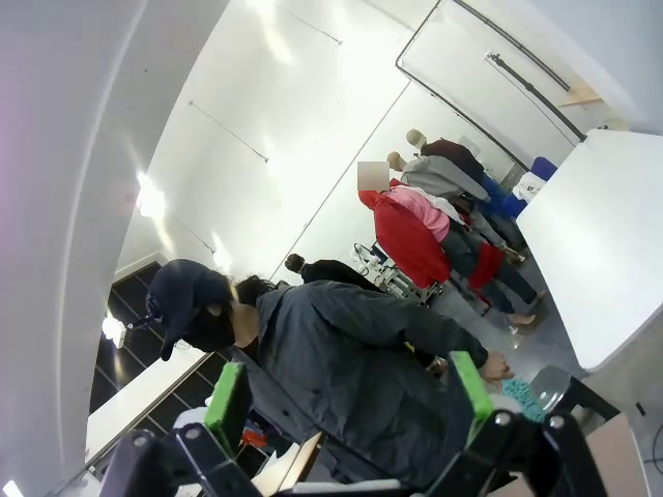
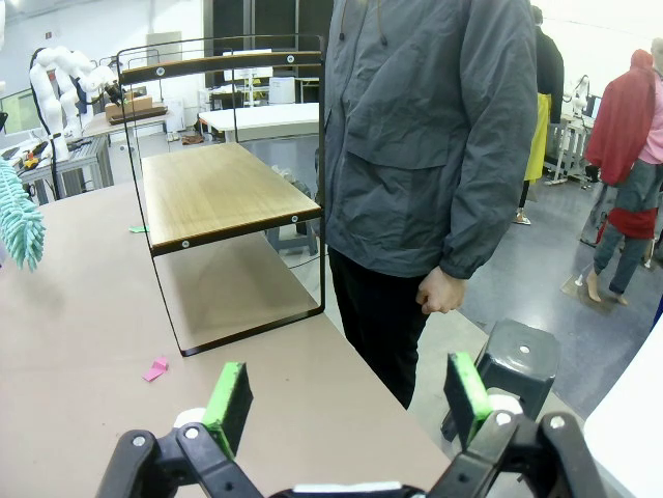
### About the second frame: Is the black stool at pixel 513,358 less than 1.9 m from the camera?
Yes.

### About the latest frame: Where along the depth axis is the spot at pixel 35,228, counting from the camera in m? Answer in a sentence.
It's 0.44 m away.

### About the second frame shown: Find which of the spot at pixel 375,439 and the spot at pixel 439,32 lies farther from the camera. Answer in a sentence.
The spot at pixel 439,32 is the farther one.

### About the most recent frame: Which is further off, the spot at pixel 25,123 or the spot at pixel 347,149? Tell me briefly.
The spot at pixel 25,123, I'd say.

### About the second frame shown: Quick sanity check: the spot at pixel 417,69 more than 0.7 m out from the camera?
No.

